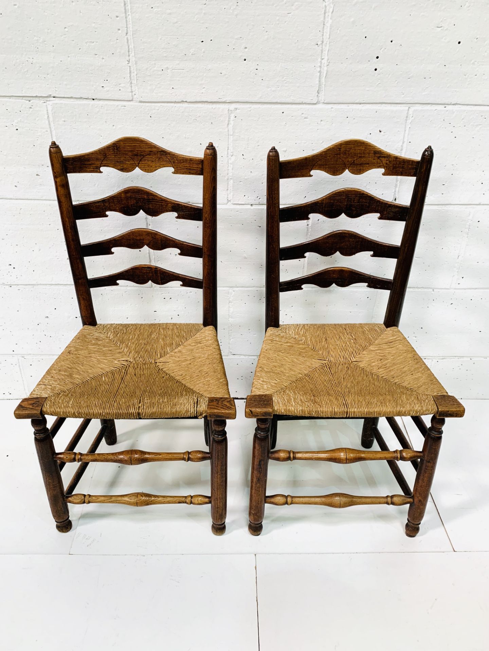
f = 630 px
<question>Checking: how far is the woven rush seat at [135, 372] from my camera right now (meters)? Digits only.</question>
<answer>1.43</answer>
<question>Checking: how far is the wooden chair at [132, 349] from my camera right now (meters)? Digits only.</question>
<answer>1.52</answer>
<question>Checking: how far is the chair back post at [210, 236] from my camera right now (meters)? Digits only.</question>
<answer>1.52</answer>
<question>Checking: how far is the curved top rail at [132, 158] from my camera right now (meters)? Digits only.</question>
<answer>1.48</answer>
<question>Checking: how far is pixel [433, 396] from my camera right now (meters)? Digits only.</question>
<answer>1.37</answer>
<question>Checking: how far is pixel [15, 517] from my camera right now (meters)? Digits only.</question>
<answer>1.55</answer>
<question>Estimate, in the real 3D scene, the distance from the woven rush seat at [135, 372] to the chair back post at [210, 236]. I need it in meters. Digits only.</question>
<answer>0.37</answer>
<question>I need the actual distance from the wooden chair at [132, 349] to the curved top rail at [132, 158], not the on-screen one. I need it in meters. Digits only.</question>
<answer>0.45</answer>
